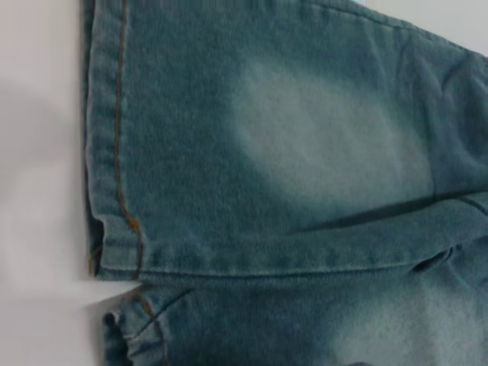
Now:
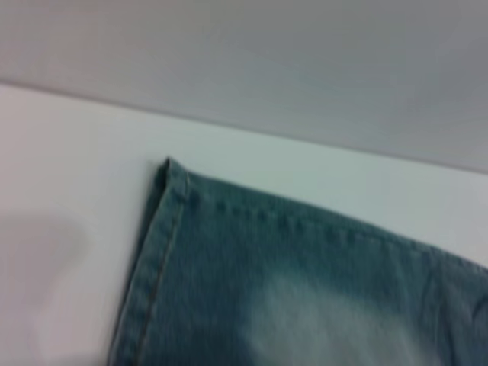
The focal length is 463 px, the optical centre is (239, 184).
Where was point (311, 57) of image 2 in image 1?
out of view
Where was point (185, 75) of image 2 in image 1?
out of view
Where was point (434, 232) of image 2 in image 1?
[405, 9]
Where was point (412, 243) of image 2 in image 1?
[385, 17]
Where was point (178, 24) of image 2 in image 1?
out of view
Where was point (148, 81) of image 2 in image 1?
out of view
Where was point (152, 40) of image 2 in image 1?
out of view
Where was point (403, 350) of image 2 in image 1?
[381, 123]
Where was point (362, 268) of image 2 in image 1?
[337, 45]
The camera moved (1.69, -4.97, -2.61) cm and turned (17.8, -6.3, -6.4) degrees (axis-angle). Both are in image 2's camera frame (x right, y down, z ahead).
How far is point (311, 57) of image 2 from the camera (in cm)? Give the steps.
In image 1: out of view, so can't triangulate
Depth: about 33.2 cm
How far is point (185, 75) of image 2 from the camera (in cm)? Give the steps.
In image 1: out of view, so can't triangulate
Depth: about 33.4 cm
